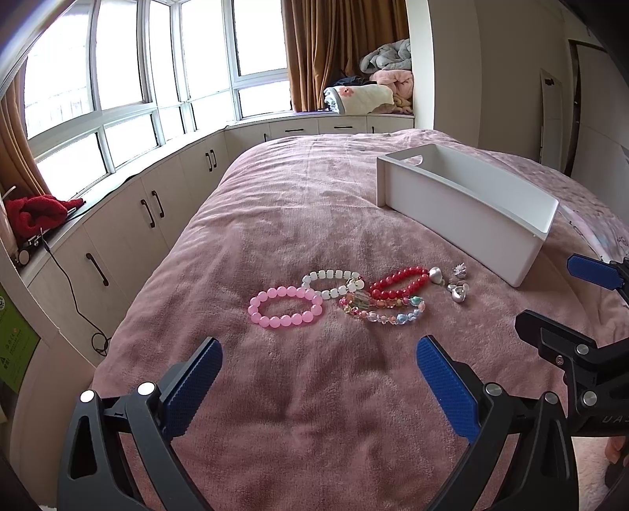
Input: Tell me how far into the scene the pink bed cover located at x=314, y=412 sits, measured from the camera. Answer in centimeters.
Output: approx. 18.0 centimeters
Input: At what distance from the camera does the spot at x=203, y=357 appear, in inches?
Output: approx. 3.6 inches
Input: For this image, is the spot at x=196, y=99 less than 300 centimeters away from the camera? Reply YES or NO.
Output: YES
